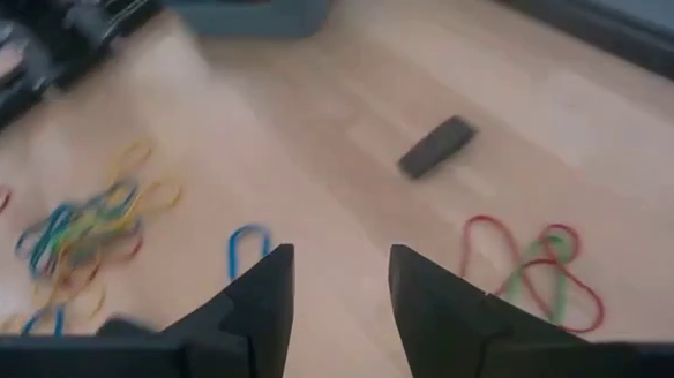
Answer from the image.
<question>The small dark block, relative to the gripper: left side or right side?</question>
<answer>right</answer>
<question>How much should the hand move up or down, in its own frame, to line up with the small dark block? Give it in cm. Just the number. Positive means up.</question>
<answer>0.7</answer>
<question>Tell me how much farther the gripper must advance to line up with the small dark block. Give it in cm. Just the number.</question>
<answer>19.0</answer>
